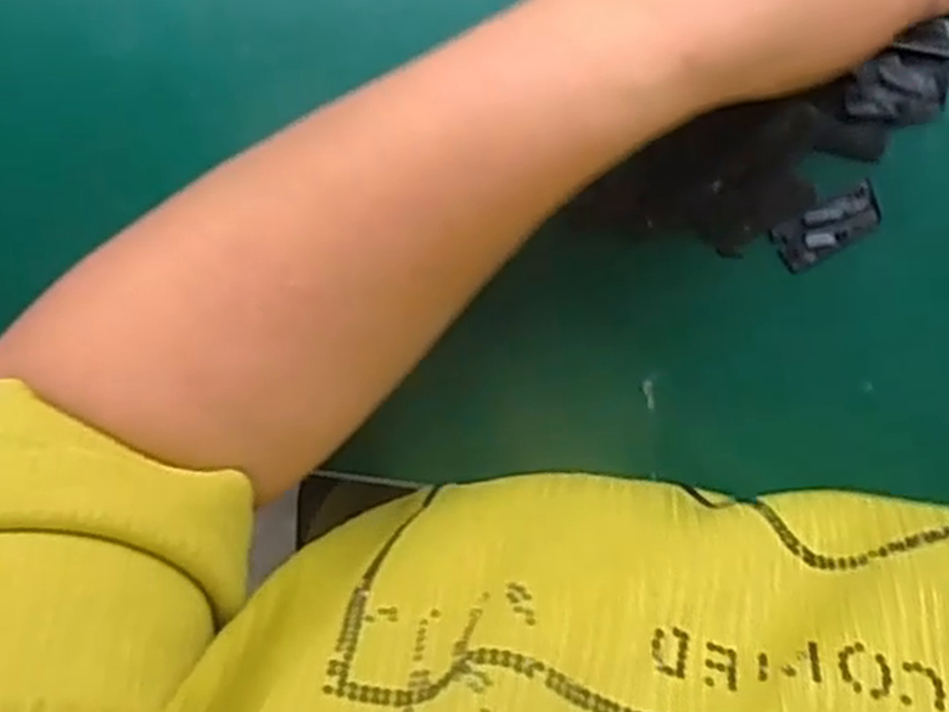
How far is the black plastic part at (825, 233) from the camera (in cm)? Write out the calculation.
Endpoints: (776, 255), (876, 197)
Real span ≈ 3.8 cm
Span in the image = √((876 − 776)² + (255 − 197)²) = 116 px
Focal length ≈ 990 px
Distance = focal length × real span ÷ span in the image = 990 × 3.8 ÷ 116 = 32.4 cm
